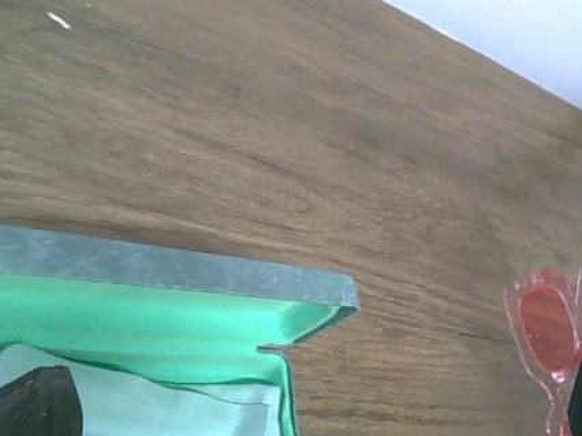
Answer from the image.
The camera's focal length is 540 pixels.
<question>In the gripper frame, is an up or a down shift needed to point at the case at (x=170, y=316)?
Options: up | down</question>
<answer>down</answer>
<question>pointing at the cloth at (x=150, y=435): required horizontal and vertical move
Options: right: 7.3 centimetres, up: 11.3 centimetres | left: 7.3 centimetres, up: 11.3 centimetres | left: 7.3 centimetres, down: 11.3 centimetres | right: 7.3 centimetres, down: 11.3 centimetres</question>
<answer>left: 7.3 centimetres, down: 11.3 centimetres</answer>
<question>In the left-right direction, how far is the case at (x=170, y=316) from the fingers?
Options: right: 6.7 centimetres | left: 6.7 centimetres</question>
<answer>left: 6.7 centimetres</answer>
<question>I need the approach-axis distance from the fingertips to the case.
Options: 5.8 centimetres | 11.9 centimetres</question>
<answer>11.9 centimetres</answer>
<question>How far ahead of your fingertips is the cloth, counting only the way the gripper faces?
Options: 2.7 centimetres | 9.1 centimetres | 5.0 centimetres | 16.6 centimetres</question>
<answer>9.1 centimetres</answer>
